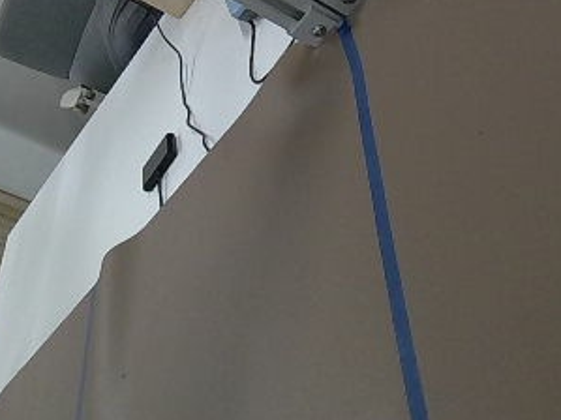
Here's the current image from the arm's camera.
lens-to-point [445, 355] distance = 396 mm
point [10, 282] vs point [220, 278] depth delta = 998 mm
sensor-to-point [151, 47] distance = 1420 mm
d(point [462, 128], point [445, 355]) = 121 mm
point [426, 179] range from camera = 457 mm
